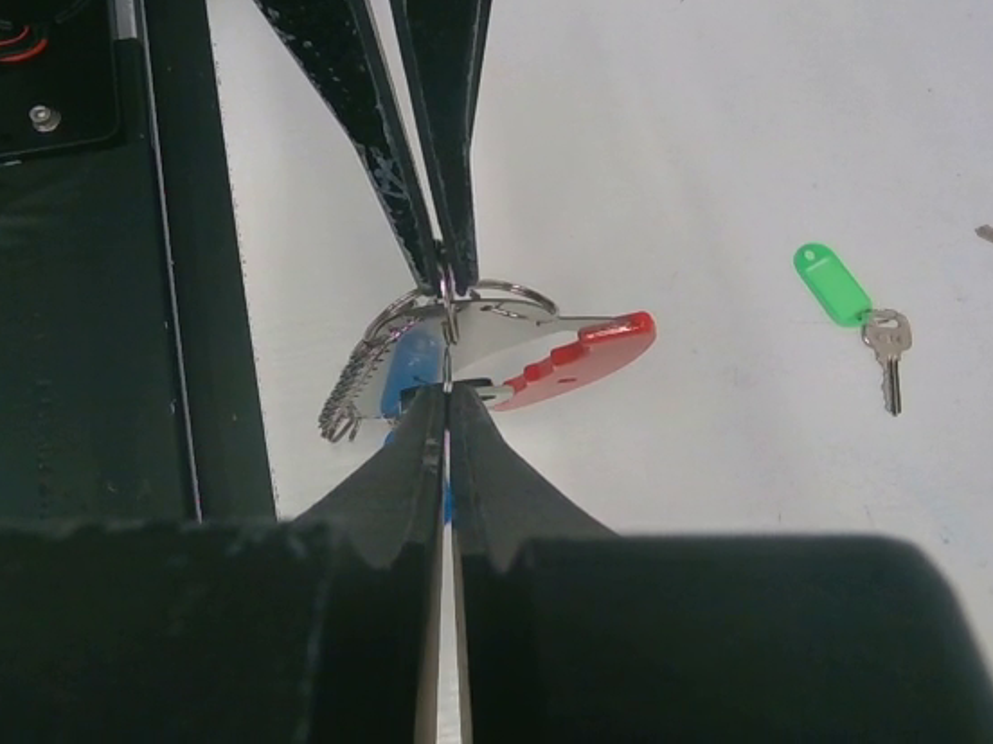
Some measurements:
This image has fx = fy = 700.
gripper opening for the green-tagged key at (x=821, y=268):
0.9 inches
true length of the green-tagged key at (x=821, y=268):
1.9 inches
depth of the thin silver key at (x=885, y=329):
13.8 inches
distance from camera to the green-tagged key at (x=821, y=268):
14.0 inches
